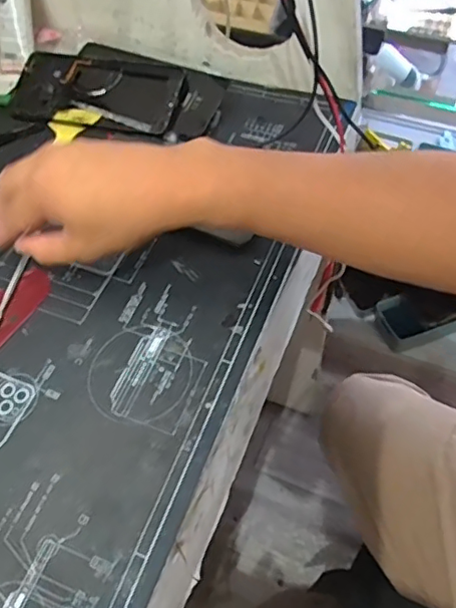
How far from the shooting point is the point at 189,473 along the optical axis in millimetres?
357

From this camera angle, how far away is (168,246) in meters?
0.448

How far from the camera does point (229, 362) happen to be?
394mm

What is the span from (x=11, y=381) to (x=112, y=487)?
105 mm

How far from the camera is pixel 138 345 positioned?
40.5cm

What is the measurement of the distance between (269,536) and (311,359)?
35.3 cm

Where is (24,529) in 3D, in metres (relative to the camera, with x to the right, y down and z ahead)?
(-0.120, 0.132, 0.343)

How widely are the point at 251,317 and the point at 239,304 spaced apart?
1.5cm

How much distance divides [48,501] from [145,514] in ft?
0.199

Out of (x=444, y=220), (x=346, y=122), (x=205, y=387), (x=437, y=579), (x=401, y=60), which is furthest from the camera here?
(x=401, y=60)

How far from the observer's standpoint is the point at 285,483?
1.122 meters

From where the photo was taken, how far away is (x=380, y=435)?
0.596 metres

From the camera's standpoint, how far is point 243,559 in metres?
1.051

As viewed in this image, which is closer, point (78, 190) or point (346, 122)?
point (78, 190)

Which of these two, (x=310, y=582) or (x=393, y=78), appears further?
(x=393, y=78)

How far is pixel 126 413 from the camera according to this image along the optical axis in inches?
14.86

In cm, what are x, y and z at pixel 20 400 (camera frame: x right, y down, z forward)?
(-13.9, 6.5, 38.7)

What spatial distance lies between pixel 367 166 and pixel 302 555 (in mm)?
889

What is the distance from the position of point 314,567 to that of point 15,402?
0.824 m

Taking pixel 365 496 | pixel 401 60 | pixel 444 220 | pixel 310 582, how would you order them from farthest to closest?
pixel 401 60 > pixel 310 582 > pixel 365 496 > pixel 444 220

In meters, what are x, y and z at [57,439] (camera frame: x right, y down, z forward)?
(-0.109, 0.087, 0.371)

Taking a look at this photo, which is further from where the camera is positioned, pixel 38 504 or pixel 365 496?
pixel 365 496

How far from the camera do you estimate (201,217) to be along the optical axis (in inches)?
14.20
